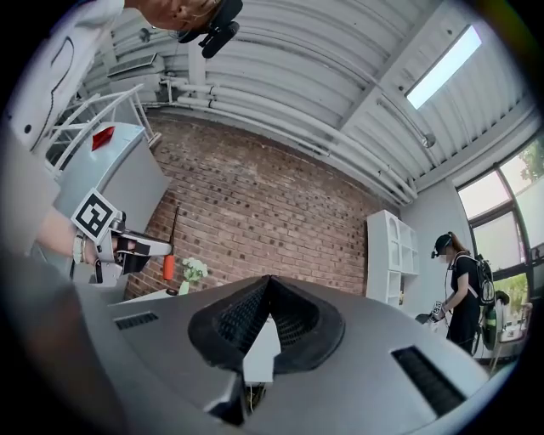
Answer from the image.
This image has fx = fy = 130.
**Question:** Would you say pixel (269, 140) sits under 60 centimetres away from the camera?
**Answer:** no

**Question:** Need depth of the screwdriver near (170, 265) from the camera. Don't use digits.
**Answer:** twenty-two centimetres

**Question:** How far back from the lens is pixel (353, 283)? Don't use digits.
**Answer:** one hundred ten centimetres

**Question:** Next, the distance between the screwdriver near (170, 265) and pixel (375, 232). Don't use digits.
**Answer:** one hundred sixty-seven centimetres

**Question:** From pixel (390, 188), how far is the brick wall near (280, 211)? Don't use digits.
**Answer:** one hundred eighty centimetres

